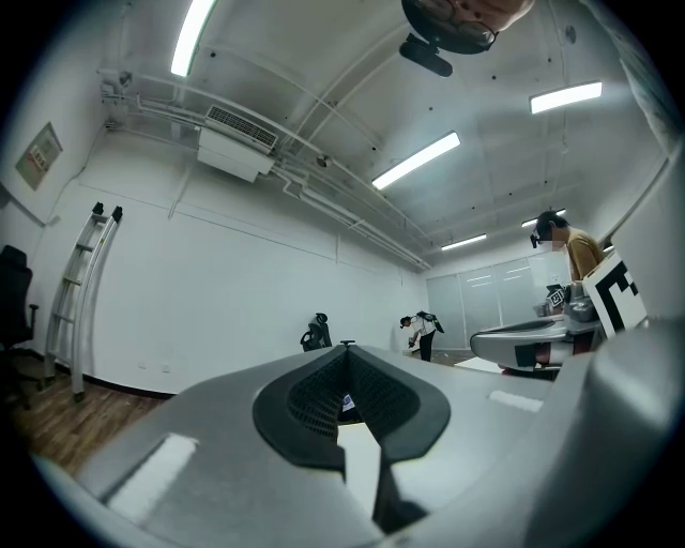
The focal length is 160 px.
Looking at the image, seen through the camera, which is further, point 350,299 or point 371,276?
point 371,276

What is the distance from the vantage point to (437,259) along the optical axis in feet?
15.49

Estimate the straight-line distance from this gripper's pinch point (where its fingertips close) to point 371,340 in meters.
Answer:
3.16

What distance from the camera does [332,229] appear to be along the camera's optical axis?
9.490 ft

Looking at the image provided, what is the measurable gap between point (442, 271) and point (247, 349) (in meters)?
5.16

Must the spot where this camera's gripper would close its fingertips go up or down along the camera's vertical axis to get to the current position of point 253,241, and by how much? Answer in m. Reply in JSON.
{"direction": "up", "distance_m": 0.474}

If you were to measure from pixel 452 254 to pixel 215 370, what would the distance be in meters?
5.83

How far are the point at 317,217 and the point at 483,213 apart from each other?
3727 mm

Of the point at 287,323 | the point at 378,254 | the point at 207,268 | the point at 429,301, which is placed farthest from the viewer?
the point at 429,301

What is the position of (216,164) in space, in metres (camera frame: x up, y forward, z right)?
(1.367, 1.466, -1.589)

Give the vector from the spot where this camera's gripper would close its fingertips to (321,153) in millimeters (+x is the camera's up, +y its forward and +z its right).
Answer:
(1426, 1473, -273)

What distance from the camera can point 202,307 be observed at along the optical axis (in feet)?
4.46

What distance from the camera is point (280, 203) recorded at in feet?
7.41

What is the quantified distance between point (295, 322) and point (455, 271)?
456.1 centimetres

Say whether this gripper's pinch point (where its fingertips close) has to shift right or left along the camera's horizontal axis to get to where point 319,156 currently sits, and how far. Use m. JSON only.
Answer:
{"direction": "left", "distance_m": 0.294}

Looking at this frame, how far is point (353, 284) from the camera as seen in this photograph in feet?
9.68

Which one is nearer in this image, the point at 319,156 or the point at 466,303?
the point at 319,156

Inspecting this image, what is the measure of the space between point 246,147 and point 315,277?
192.7 cm

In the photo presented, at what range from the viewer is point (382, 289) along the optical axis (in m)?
3.53

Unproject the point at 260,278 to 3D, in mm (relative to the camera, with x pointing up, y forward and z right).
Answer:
(-57, 1868, -1041)

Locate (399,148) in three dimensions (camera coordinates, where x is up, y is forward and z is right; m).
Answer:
(1.766, 1.868, 0.765)

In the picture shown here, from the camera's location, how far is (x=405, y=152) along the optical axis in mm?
1929

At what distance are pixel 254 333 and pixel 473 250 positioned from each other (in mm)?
5503

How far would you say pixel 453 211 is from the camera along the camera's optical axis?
306.3 cm

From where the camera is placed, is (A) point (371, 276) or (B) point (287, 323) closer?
(B) point (287, 323)

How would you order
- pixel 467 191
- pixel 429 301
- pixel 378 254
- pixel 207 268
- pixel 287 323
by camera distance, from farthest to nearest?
1. pixel 429 301
2. pixel 378 254
3. pixel 467 191
4. pixel 287 323
5. pixel 207 268

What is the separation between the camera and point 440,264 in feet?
15.17
